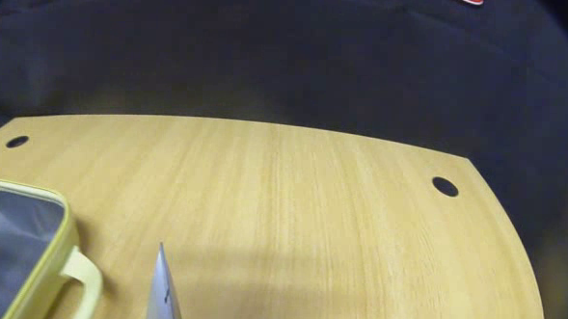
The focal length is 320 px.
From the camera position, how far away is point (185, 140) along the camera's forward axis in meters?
0.506

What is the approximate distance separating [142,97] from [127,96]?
0.031 metres

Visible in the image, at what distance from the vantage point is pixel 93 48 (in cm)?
45.5

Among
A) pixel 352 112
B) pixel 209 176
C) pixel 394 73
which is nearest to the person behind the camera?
pixel 209 176

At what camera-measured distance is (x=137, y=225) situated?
32.7 centimetres

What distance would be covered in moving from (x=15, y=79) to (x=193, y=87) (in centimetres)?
40.4

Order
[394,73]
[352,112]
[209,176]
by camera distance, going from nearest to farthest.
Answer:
[209,176]
[394,73]
[352,112]

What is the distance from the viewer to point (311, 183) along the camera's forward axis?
1.471ft

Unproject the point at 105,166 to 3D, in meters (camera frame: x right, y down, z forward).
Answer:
(-0.273, 0.005, 0.422)

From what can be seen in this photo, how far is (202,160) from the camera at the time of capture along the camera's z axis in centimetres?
46.1

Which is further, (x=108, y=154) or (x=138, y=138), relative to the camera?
(x=138, y=138)

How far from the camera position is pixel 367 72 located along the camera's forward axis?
49.3 centimetres

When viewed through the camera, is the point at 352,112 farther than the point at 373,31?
Yes

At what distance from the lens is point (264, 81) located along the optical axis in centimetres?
51.7

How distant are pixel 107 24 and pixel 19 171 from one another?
0.337 m

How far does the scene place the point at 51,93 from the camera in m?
0.508

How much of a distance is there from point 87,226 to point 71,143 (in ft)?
0.842

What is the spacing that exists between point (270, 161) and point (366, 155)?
183 millimetres

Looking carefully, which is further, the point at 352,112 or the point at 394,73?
the point at 352,112

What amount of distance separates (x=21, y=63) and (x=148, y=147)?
1.213 ft

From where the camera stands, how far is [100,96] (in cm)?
53.0

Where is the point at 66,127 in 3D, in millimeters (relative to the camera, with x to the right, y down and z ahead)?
(-435, -94, 521)

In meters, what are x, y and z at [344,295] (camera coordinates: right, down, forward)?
(0.074, 0.150, 0.291)
